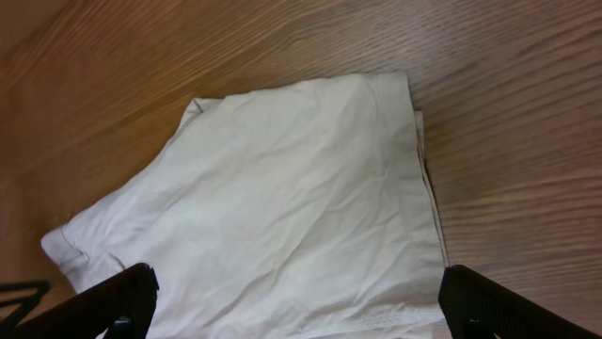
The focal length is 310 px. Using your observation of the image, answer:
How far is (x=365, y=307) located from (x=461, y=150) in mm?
192

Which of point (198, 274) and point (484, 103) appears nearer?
point (484, 103)

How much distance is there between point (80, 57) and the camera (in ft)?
1.361

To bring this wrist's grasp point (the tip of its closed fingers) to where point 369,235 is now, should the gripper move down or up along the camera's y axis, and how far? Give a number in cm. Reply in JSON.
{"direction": "down", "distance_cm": 3.7}

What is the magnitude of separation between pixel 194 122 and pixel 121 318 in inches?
12.07

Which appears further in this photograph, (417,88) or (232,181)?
(232,181)

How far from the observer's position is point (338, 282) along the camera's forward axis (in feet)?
1.108

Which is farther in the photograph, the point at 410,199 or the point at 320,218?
the point at 320,218

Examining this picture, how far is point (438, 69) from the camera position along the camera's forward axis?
0.278 m

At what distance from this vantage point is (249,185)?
0.353 metres

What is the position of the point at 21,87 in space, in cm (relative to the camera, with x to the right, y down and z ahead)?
(-42.8, -12.5, 46.7)

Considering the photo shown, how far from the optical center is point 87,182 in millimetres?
466

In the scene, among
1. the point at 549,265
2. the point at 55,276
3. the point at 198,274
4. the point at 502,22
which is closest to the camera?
the point at 502,22

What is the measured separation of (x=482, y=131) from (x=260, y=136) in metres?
0.219

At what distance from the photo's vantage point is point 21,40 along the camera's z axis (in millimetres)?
442

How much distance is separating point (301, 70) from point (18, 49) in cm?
44.4

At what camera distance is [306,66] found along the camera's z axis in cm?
31.7

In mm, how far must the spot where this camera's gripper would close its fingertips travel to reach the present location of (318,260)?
257

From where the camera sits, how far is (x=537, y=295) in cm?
29.3

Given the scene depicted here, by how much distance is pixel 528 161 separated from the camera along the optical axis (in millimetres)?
271

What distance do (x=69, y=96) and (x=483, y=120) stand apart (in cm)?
53.0

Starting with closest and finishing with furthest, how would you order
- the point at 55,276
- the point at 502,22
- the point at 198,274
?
the point at 502,22, the point at 198,274, the point at 55,276

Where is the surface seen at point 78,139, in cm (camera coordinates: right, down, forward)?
(-32.9, -4.2, 45.2)

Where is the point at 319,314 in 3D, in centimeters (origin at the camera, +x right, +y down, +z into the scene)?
(2.4, 16.8, 34.8)

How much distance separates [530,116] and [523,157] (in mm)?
37

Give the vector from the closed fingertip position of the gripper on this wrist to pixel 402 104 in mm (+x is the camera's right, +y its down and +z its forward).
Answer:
(99, -95, 196)

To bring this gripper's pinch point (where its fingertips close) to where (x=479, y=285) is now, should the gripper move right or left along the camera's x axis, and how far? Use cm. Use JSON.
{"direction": "right", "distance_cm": 4.6}
